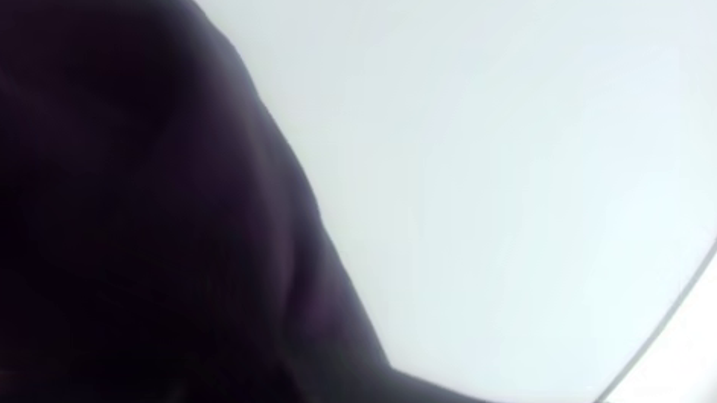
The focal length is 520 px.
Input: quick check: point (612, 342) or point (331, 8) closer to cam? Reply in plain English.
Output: Point (331, 8) is nearer.
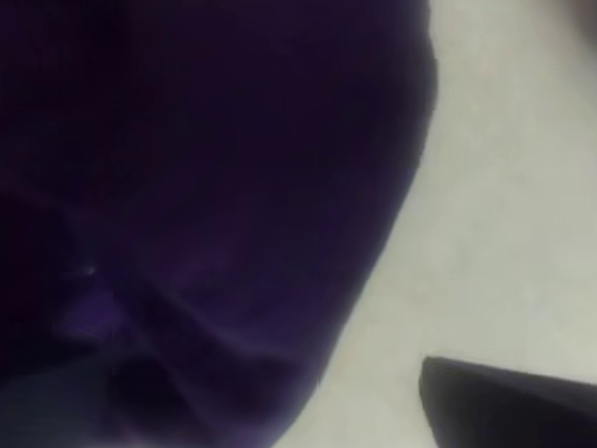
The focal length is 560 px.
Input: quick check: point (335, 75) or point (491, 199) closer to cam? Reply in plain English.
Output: Point (335, 75) is nearer.
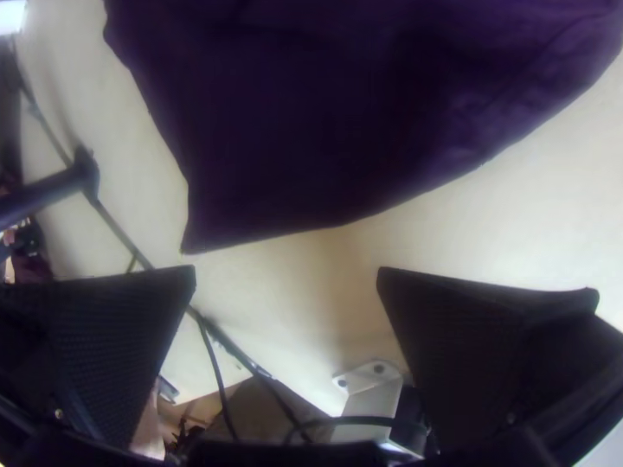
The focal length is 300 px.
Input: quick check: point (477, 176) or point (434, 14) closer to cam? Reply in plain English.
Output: Point (434, 14) is nearer.
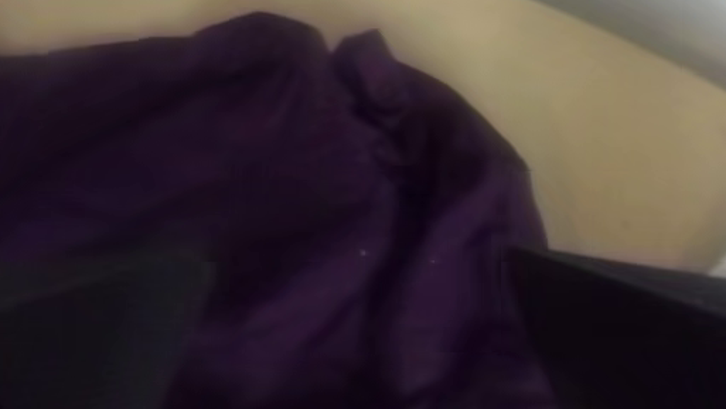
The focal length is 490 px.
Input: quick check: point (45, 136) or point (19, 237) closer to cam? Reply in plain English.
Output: Point (19, 237) is nearer.
